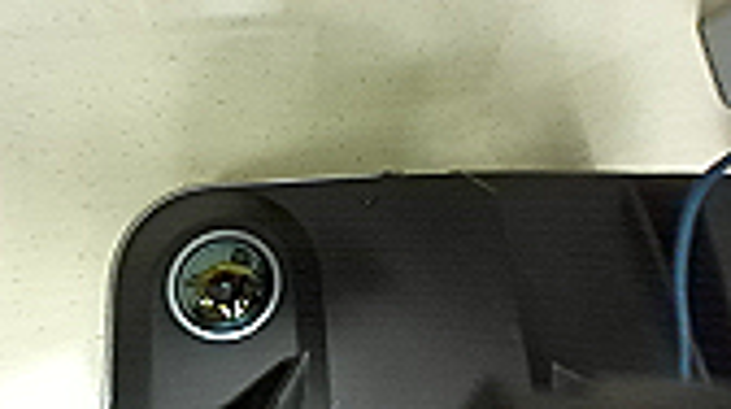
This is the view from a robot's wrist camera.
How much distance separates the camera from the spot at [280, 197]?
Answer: around 21.5 centimetres
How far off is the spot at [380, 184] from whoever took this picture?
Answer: around 23.6 centimetres
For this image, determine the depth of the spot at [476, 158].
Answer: around 59.4 centimetres
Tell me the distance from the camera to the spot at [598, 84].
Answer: around 68.9 centimetres
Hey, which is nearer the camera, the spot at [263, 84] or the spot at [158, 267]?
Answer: the spot at [158, 267]
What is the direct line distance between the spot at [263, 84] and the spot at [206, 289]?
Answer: around 37.7 centimetres
